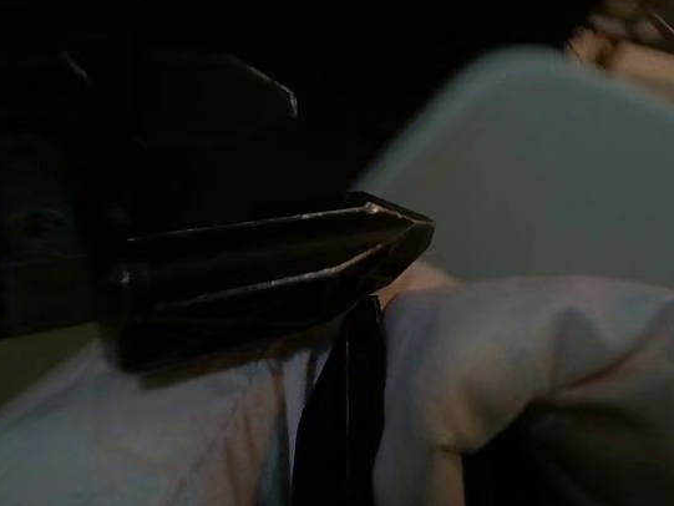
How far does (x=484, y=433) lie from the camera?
68 mm

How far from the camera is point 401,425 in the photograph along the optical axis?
70mm

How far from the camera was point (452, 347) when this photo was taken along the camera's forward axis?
72 millimetres

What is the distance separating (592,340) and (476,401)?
19mm

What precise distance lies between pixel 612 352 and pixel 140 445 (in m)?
0.075

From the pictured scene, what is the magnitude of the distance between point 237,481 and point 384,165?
215 mm

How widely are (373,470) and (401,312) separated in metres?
0.028

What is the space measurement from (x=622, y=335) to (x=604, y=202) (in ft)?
0.635

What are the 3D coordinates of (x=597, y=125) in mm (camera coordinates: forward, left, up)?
(228, -120, 59)

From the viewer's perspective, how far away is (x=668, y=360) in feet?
0.225

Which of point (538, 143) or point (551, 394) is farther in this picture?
point (538, 143)

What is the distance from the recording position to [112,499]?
79 millimetres

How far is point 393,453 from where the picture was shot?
69mm

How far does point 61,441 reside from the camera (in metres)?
0.086

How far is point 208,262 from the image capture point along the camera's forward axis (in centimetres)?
8.3

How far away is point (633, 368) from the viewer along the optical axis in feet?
0.228

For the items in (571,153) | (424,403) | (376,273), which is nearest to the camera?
(424,403)

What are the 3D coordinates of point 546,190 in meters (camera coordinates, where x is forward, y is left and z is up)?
(0.245, -0.103, 0.031)

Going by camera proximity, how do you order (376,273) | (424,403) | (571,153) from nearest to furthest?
(424,403) < (376,273) < (571,153)

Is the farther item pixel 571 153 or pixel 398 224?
pixel 571 153

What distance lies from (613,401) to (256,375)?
0.059m

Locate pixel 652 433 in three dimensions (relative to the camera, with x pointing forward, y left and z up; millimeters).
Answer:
(69, -44, -25)
